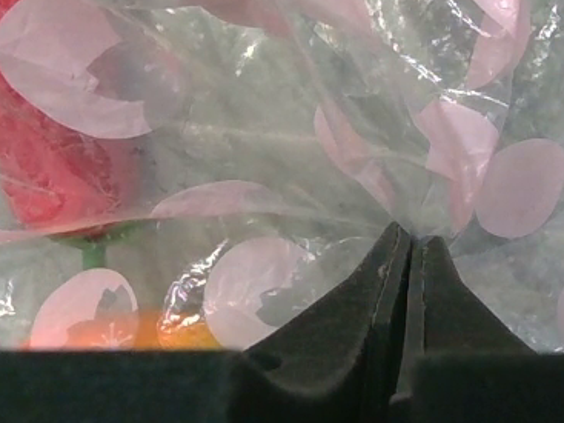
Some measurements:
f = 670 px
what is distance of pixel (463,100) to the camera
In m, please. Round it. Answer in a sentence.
From the viewpoint of this photo, pixel (463,100) is 0.16 metres away.

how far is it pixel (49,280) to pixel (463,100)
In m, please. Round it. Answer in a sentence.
In the real scene, pixel (49,280) and pixel (463,100) are separated by 0.12 metres, point to point.

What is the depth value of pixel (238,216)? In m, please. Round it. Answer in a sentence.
The camera sees pixel (238,216) at a depth of 0.18 metres.

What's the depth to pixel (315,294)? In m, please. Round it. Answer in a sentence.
Pixel (315,294) is at a depth of 0.18 metres.

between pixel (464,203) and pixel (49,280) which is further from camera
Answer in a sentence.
Seen from the camera, of pixel (464,203) and pixel (49,280) the further one is pixel (49,280).

